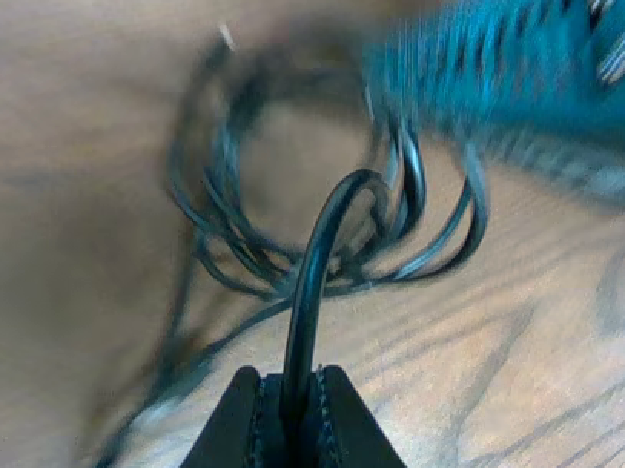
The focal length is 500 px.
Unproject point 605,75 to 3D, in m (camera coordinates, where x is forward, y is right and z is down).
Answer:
(0.107, 0.062, -0.034)

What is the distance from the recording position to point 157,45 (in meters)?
0.291

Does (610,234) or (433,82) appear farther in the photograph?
(610,234)

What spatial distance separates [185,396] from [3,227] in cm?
12.4

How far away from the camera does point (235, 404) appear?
2.89 inches

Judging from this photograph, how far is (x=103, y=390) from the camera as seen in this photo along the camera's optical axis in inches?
9.18

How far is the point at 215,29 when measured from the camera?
11.94 inches

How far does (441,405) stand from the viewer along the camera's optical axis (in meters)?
0.272

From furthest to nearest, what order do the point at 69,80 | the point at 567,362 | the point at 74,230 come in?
1. the point at 567,362
2. the point at 69,80
3. the point at 74,230

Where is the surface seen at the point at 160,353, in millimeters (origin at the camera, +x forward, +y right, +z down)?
(244, -75, 59)

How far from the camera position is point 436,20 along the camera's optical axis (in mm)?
133

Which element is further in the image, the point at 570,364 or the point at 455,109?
the point at 570,364

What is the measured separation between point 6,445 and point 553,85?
0.827 ft

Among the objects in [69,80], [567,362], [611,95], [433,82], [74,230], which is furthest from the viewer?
[567,362]

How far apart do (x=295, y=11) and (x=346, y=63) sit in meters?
0.048

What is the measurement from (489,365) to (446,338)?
1.14 inches

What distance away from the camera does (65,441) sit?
223 mm

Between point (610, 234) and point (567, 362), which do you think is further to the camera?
point (610, 234)

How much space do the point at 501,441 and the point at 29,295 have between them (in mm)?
255

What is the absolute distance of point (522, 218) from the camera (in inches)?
12.54

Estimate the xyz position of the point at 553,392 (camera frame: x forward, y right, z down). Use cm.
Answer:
(29.0, 13.7, 9.0)

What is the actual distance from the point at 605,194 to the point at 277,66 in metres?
0.225

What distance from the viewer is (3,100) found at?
10.22 inches
